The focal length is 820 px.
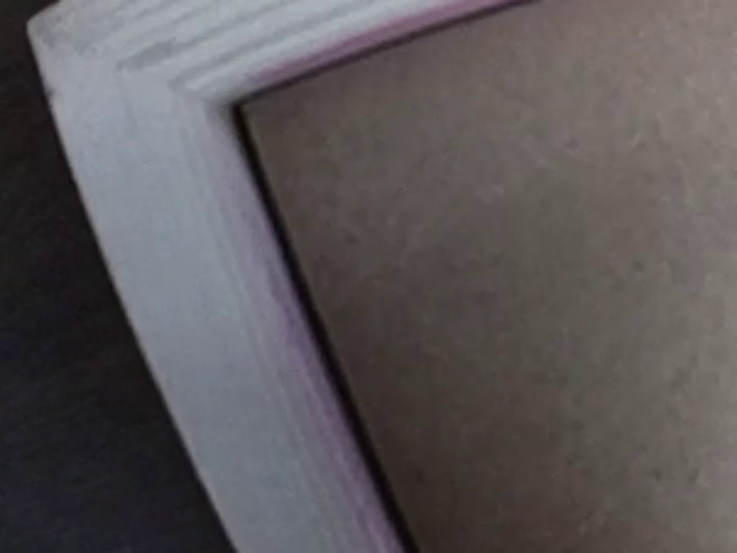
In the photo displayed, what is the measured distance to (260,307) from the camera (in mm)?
73

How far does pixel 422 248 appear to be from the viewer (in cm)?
7.8

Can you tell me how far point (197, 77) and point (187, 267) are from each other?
0.016 metres

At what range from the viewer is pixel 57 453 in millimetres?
98

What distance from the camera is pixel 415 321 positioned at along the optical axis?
3.12 inches

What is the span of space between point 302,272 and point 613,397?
0.108 ft

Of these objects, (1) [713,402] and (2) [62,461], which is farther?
(2) [62,461]

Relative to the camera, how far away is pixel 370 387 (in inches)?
3.18

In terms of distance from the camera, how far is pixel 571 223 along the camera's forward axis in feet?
0.250

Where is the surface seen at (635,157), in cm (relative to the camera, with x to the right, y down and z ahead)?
(2.5, -1.1, 7.4)

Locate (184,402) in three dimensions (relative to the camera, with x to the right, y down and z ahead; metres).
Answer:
(-0.017, 0.011, 0.074)

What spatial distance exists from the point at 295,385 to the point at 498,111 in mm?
31

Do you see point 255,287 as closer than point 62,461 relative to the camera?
Yes

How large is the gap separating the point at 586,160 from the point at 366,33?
2.4 cm

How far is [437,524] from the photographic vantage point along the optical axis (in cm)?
8.2

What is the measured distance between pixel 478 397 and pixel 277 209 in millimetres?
27

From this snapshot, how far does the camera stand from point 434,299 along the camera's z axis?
0.259 feet

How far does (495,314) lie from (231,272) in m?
0.025

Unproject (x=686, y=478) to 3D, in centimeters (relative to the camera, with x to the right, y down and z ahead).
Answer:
(3.3, 2.1, 7.9)

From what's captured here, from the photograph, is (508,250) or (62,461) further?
(62,461)

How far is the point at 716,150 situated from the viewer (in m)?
0.073
